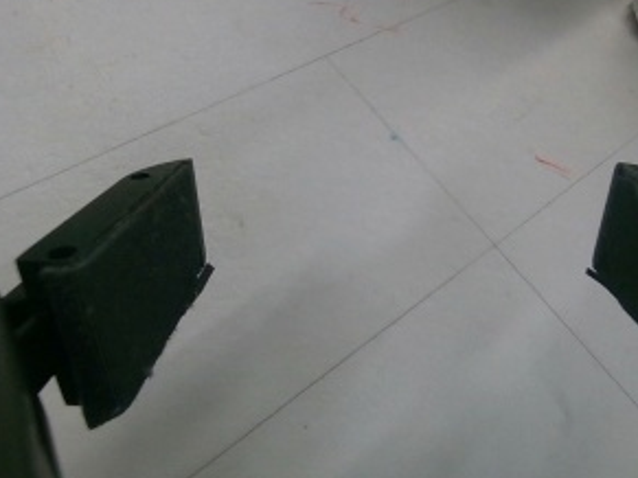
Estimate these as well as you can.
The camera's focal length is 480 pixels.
From where this photo was taken, how far away is pixel (400, 312)?
Answer: 0.135 meters.
For this image, is the camera closer to pixel (509, 417) or not, when compared with pixel (161, 93)? Yes or no?
Answer: Yes.
what's the real distance pixel (463, 233) to pixel (400, 312)
Answer: 0.035 meters.
What's the spatial distance between pixel (509, 417) and pixel (128, 277)?
Answer: 0.103 meters.
Report the depth value at pixel (463, 233).
Answer: 0.148 meters.
Camera-wise, pixel (505, 33) or pixel (220, 400), which is closer?
Answer: Pixel (220, 400).
